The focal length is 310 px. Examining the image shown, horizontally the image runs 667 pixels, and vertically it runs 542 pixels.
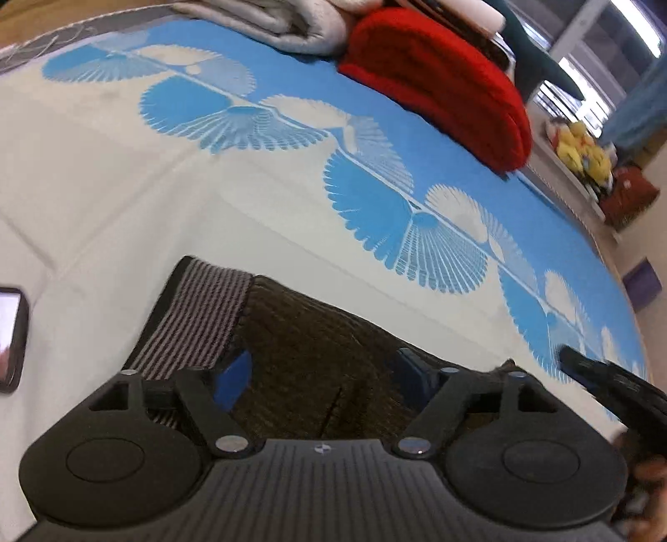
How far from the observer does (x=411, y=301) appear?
30.9 cm

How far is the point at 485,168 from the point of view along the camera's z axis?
728 millimetres

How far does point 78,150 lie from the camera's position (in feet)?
0.749

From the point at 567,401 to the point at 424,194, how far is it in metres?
0.407

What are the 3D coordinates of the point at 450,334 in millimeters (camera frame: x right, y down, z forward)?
(132, 58, 307)

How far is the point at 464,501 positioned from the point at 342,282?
245mm

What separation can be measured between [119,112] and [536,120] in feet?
7.186

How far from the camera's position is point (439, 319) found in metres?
0.313

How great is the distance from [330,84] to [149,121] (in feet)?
1.448

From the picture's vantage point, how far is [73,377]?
0.141 m

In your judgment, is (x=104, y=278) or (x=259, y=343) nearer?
(x=259, y=343)

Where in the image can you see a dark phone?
(12, 337)

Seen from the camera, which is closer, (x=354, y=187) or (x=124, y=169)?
(x=124, y=169)

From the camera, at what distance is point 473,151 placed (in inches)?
28.83

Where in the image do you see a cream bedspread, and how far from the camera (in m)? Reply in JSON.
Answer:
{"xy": [104, 176], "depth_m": 0.228}

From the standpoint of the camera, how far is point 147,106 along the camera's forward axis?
12.05 inches

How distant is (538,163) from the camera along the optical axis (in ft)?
3.445

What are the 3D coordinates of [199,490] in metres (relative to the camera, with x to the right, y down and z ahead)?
(-0.024, 0.040, 0.045)

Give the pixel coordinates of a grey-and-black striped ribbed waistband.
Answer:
(195, 317)

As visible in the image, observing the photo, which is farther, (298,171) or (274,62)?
(274,62)
